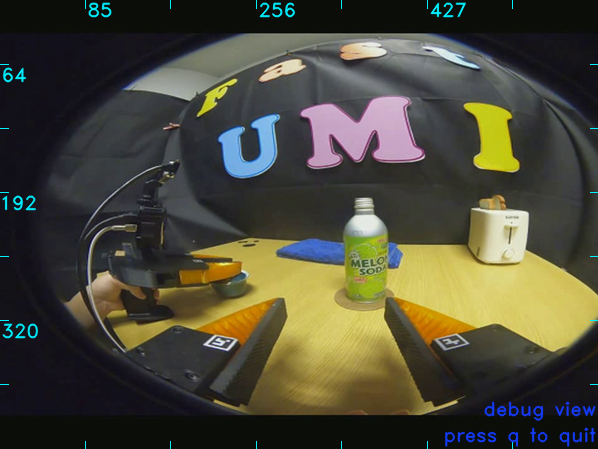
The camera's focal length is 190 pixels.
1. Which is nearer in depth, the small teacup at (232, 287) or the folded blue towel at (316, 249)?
the small teacup
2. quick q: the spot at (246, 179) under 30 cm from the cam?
no
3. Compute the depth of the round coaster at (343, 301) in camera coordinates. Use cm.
27.9 cm
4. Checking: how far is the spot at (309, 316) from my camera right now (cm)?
25.3 cm
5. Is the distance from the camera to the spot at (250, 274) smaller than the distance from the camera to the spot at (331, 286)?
no
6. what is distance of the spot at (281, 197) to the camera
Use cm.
70.5 cm
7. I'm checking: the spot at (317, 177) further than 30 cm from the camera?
yes
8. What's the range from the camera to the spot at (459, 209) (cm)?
41.8 cm
